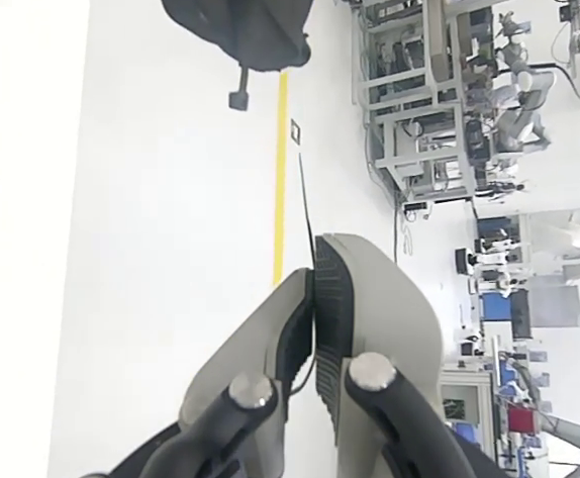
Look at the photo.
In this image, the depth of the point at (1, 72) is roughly 0.46 m.
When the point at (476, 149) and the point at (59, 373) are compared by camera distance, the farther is the point at (476, 149).
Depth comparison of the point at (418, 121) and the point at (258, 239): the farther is the point at (418, 121).
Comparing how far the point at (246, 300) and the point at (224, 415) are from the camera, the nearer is the point at (224, 415).
